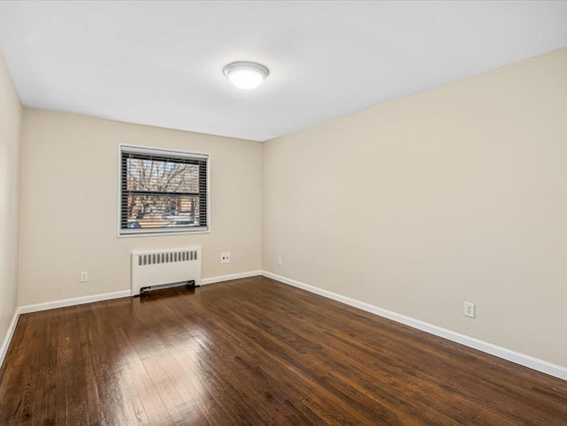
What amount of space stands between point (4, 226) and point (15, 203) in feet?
2.46

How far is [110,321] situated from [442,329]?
131 inches

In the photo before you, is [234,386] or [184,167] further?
[184,167]

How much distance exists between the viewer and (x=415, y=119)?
3064mm

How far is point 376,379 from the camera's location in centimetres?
215

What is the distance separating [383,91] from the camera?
9.84 ft

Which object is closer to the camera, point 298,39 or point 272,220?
point 298,39

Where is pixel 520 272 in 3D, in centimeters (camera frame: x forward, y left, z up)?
(238, -184, -46)

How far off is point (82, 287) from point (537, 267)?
4.65 meters

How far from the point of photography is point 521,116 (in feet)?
7.80

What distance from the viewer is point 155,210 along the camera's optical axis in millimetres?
4349

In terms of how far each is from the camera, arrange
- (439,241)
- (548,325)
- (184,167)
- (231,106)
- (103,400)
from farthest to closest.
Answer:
(184,167) > (231,106) > (439,241) > (548,325) > (103,400)

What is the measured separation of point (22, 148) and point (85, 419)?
307 cm

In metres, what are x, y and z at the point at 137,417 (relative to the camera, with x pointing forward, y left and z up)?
(1.73, 0.84, -1.18)

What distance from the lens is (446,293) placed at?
283 centimetres

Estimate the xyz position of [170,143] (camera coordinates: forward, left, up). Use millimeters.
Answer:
(4357, 1632, 1009)

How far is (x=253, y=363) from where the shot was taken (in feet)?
7.68

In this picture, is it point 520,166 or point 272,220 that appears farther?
point 272,220

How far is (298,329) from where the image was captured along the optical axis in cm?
301

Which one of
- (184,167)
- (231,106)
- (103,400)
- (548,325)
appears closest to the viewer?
(103,400)

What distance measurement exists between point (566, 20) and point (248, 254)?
14.6ft

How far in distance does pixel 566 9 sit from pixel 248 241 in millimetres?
4399

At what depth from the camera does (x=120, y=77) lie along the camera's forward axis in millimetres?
2624
